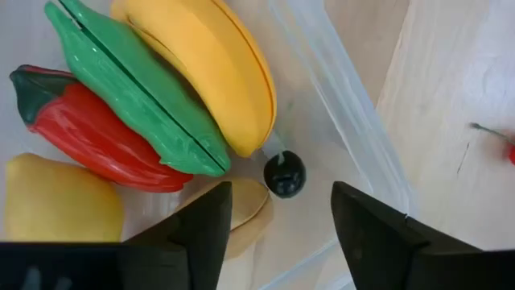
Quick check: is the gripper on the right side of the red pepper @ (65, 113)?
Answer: Yes
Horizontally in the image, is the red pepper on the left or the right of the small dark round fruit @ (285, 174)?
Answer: Left
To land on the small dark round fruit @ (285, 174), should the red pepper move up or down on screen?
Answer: Down
